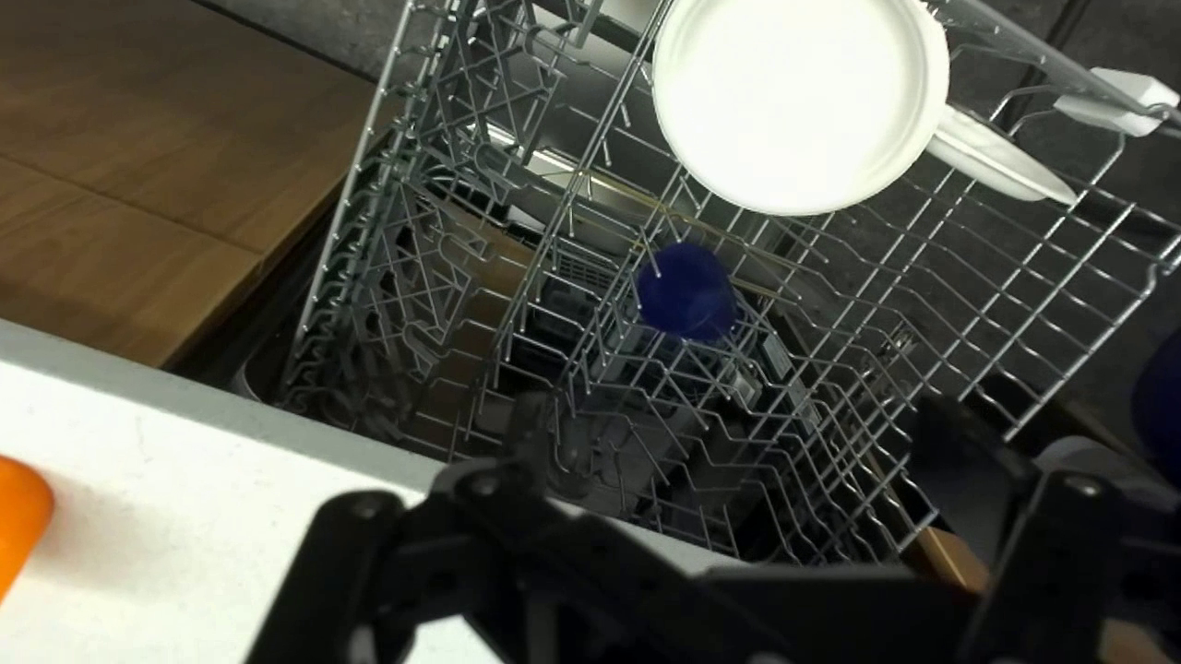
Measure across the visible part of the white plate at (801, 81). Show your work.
Physical size ≈ 17.6 cm
Edge pixels: (655, 107), (942, 107)
Size in pixels = 942 - 655 = 287 px
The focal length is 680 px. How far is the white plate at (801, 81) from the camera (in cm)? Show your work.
Distance from the camera = focal length · physical size / size in pixels = 680 · 17.6 / 287 = 41.7 cm
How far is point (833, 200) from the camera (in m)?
0.456
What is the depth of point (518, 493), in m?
0.113
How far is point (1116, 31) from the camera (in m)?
1.095
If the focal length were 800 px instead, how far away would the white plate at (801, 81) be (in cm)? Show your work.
Distance from the camera = focal length · physical size / size in pixels = 800 · 17.6 / 287 = 49.1 cm
